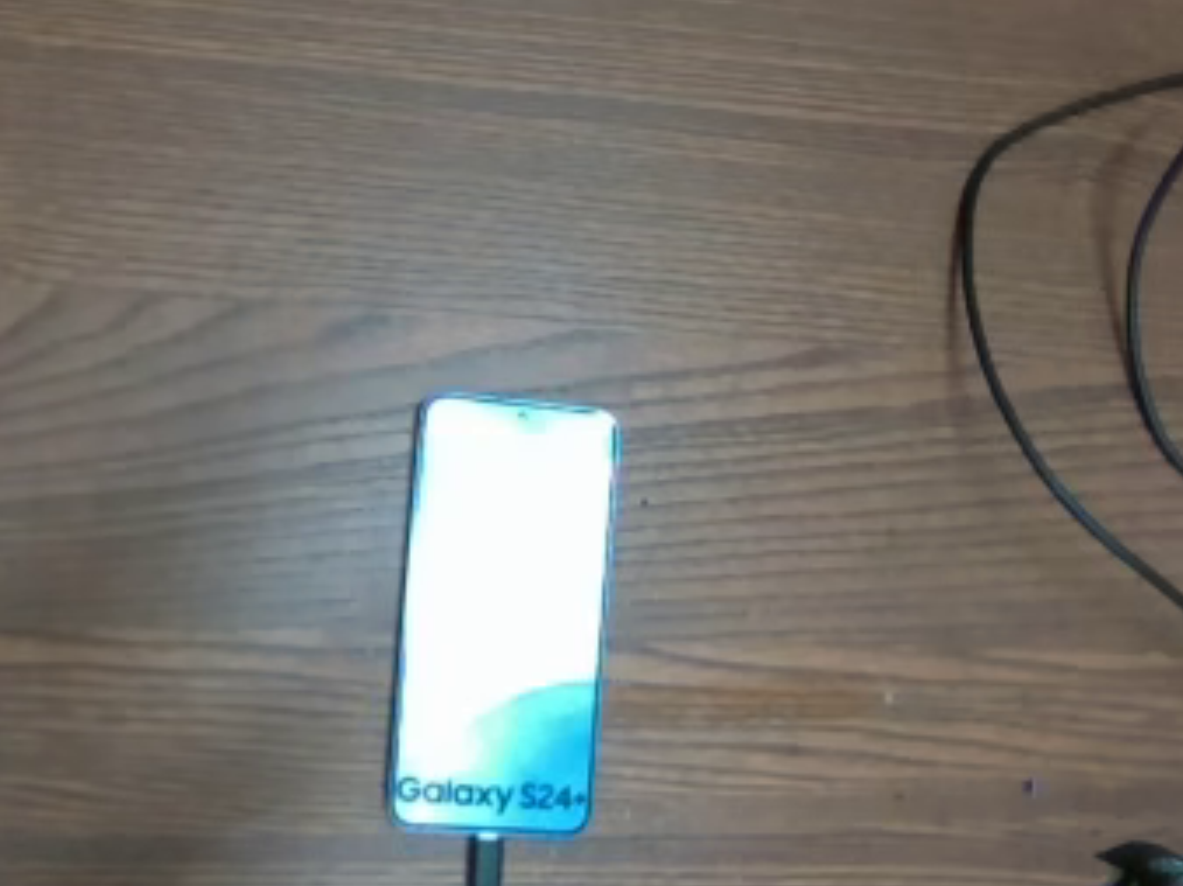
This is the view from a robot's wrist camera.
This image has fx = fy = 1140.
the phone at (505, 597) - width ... 7.4 cm
